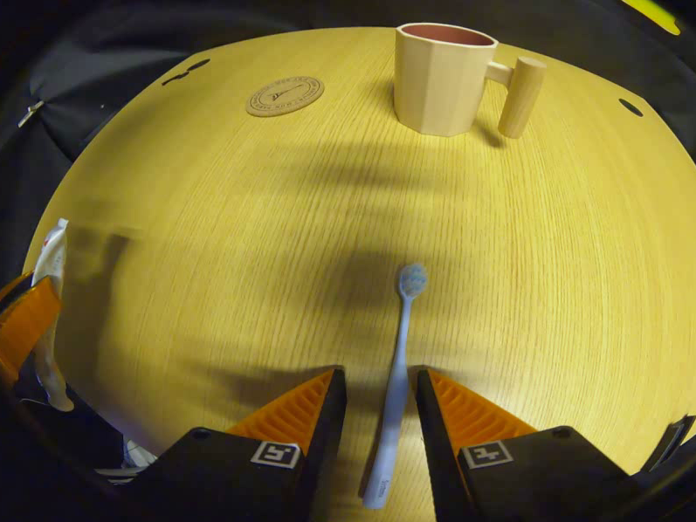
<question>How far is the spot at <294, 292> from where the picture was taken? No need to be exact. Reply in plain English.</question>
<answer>Around 17 centimetres.</answer>
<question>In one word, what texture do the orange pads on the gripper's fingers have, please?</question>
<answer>Ribbed</answer>
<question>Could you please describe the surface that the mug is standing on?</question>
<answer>The mug is standing on a light, yellowish wooden tabletop with a rounded edge.</answer>
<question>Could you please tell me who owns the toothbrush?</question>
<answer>I'm sorry, but the photo doesn't show who owns the toothbrush.</answer>
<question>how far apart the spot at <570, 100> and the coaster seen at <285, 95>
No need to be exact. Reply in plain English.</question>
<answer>Roughly 36 centimetres.</answer>
